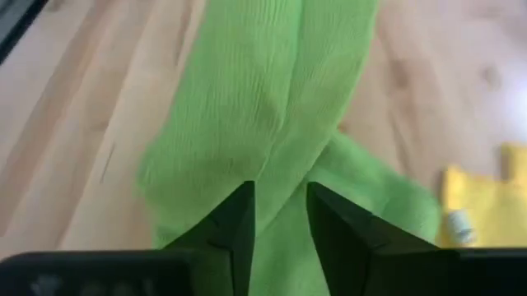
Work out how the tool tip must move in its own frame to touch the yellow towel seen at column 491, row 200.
12.8 cm right, 3.0 cm down and 4.4 cm forward
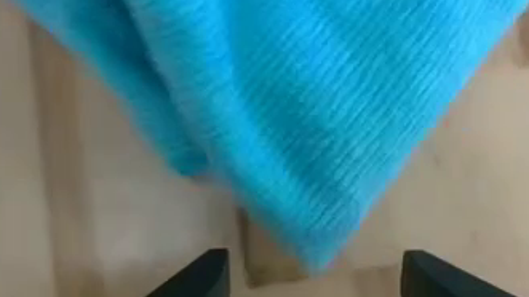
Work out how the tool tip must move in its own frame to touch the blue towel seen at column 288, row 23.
0.9 cm left, 4.9 cm up and 1.2 cm forward
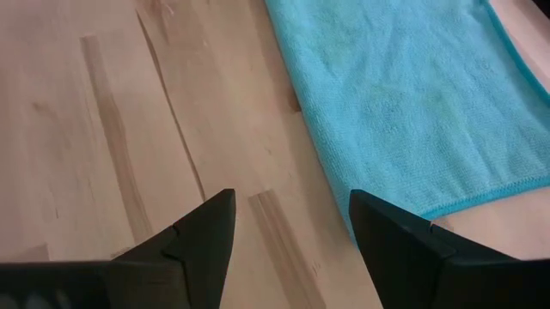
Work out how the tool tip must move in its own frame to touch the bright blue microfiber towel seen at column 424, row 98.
10.3 cm right, 2.1 cm up and 11.6 cm forward
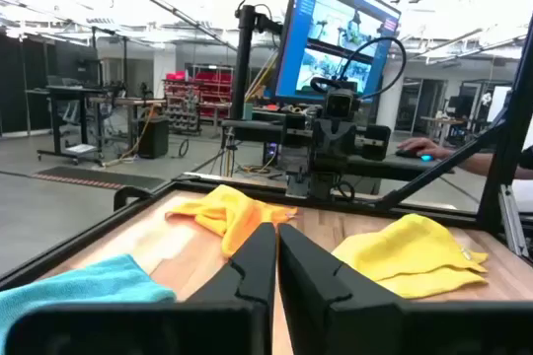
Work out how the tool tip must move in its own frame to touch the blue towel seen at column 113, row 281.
13.9 cm left, 14.0 cm down and 15.6 cm forward
